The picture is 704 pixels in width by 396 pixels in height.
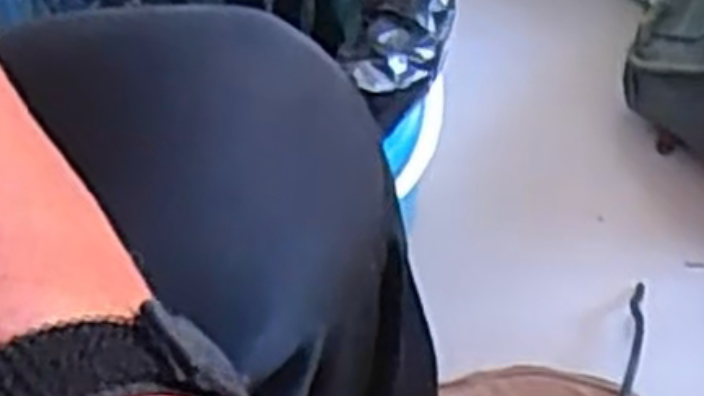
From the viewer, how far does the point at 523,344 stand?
0.815 metres

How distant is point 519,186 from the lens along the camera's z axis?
875 mm

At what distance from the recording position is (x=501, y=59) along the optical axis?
92.8cm

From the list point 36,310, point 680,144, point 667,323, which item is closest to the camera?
point 36,310

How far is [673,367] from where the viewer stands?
78.2 cm

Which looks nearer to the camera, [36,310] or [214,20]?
[36,310]

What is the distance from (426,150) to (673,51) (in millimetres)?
219

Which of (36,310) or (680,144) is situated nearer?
(36,310)

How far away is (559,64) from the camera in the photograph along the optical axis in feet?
3.031

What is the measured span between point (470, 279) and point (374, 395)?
0.412 metres

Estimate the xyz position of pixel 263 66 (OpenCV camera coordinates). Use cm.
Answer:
(-2.5, -3.7, 34.4)

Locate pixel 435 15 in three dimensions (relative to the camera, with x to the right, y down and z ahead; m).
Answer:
(0.046, -0.100, 0.655)

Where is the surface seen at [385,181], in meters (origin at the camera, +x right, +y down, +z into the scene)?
(0.011, -0.005, 0.382)

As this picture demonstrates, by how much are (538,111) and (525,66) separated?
43mm

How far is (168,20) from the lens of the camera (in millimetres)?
353

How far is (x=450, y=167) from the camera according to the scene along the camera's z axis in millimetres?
877

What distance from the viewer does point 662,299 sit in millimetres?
815

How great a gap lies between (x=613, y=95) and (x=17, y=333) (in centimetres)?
72.1

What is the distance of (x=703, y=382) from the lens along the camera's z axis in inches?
30.48

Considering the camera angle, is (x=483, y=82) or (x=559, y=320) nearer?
(x=559, y=320)

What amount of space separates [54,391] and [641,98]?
2.336ft

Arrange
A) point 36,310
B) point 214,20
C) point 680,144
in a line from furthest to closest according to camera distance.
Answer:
point 680,144 > point 214,20 > point 36,310

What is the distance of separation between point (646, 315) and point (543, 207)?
0.370ft
